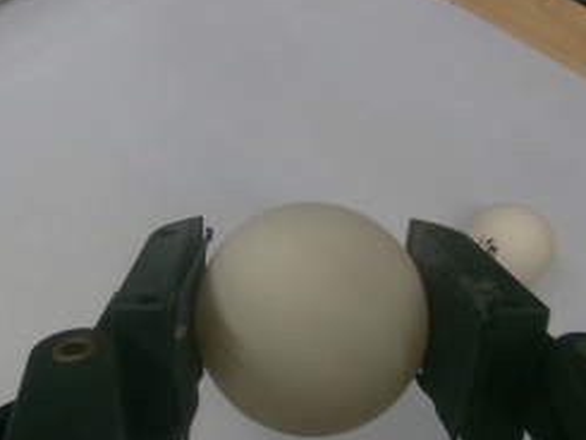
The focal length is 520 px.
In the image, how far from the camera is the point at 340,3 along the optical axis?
14.64 inches

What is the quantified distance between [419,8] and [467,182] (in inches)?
5.90

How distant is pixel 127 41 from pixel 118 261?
164 mm

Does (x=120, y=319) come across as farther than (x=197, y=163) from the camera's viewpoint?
No

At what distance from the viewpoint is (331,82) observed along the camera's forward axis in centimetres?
33.1

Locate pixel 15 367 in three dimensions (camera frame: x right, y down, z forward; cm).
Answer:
(-12.6, 6.7, 22.5)

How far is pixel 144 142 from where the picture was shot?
297 mm

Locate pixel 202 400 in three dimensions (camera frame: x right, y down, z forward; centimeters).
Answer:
(-4.0, 8.0, 22.5)

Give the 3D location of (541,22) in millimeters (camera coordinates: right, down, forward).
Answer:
(184, -147, 404)

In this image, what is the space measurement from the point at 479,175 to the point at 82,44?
262 mm

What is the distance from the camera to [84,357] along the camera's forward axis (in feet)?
0.21

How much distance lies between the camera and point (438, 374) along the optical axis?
0.276 ft

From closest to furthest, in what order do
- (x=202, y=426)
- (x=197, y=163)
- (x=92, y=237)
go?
1. (x=202, y=426)
2. (x=92, y=237)
3. (x=197, y=163)

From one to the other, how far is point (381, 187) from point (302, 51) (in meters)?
0.12

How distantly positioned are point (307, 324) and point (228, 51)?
0.993 feet

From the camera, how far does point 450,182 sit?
0.970 feet

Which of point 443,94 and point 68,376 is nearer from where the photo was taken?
point 68,376

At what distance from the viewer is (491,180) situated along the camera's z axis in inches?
11.76

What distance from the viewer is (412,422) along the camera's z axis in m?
0.23

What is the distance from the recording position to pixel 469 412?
0.07m

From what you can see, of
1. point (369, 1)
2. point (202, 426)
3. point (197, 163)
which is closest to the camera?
point (202, 426)

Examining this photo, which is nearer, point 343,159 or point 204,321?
point 204,321

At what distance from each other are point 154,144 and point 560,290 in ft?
0.75
